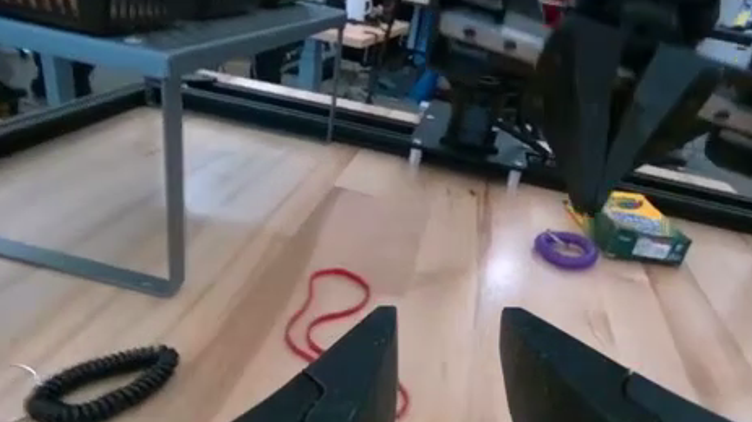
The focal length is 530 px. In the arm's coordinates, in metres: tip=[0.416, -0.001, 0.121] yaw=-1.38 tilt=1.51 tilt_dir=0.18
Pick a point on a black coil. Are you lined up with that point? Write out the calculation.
Black coil: pixel (99, 383)
Where the gripper would land if lowered vertically: below the picture
Offset right in the picture ≈ -0.132 m
Offset up in the picture ≈ 0.097 m
Picture right, in the arm's axes = (cos(yaw), sin(yaw)) = (cos(-1.38), sin(-1.38)) = (0.190, -0.982)
Picture up, in the arm's axes = (-sin(yaw), cos(yaw)) = (0.982, 0.190)
Move = offset right · picture right + offset up · picture up = -0.132 · (0.190, -0.982) + 0.097 · (0.982, 0.190) = (0.070, 0.148) m
New position = tip + move = (0.416, -0.001) + (0.070, 0.148) = (0.486, 0.147) m
Distance to move = √(0.070² + 0.148²) = 0.164 m
Lined up (within 0.02 m)? 0.164 ≥ 0.02, so no
